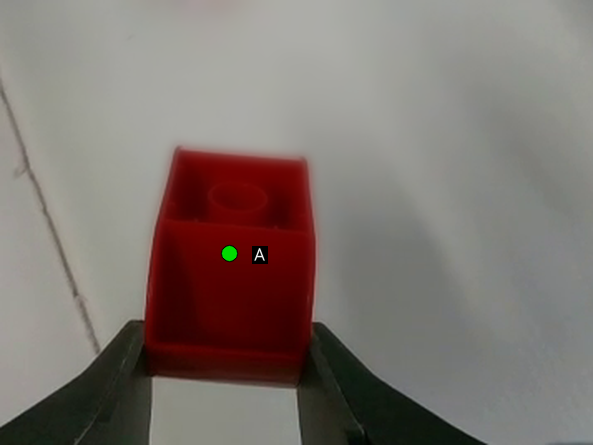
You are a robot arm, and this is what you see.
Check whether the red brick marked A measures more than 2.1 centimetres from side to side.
yes

